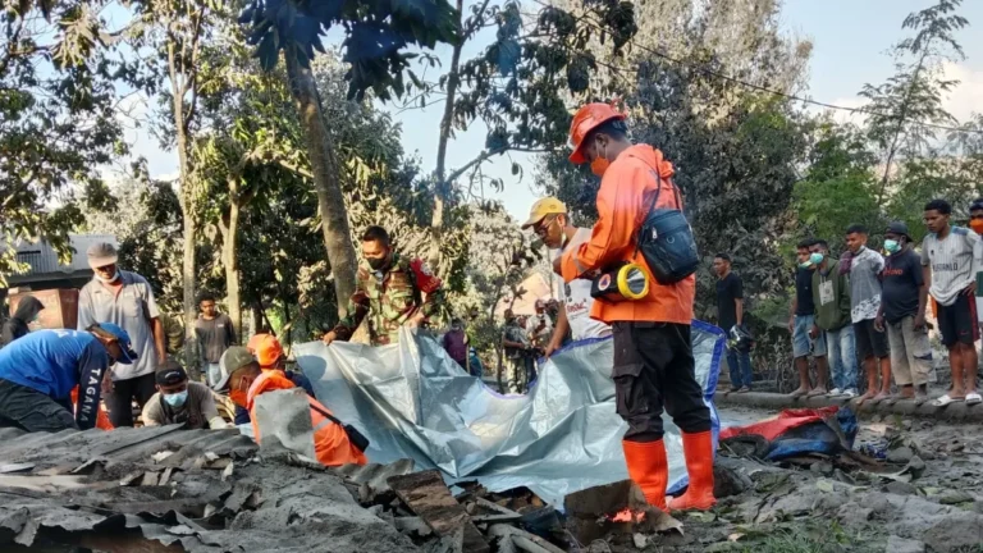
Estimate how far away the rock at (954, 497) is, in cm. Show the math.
Edges: (937, 497), (974, 497)
True span: about 15.5 cm
Span in pixels = 974 - 937 = 37 px
Focal length: about 950 px
Distance = focal length * true span / span in pixels = 950 * 15.5 / 37 = 398.0 cm
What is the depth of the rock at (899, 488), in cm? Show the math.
Edges: (884, 486), (917, 489)
True span: about 14.6 cm
Span in pixels = sqrt((917 - 884)^2 + (489 - 486)^2) = 33 px
Distance = focal length * true span / span in pixels = 950 * 14.6 / 33 = 420.3 cm
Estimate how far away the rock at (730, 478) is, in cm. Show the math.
Edges: (713, 485), (752, 485)
True span: about 17.6 cm
Span in pixels = 752 - 713 = 39 px
Distance = focal length * true span / span in pixels = 950 * 17.6 / 39 = 428.7 cm
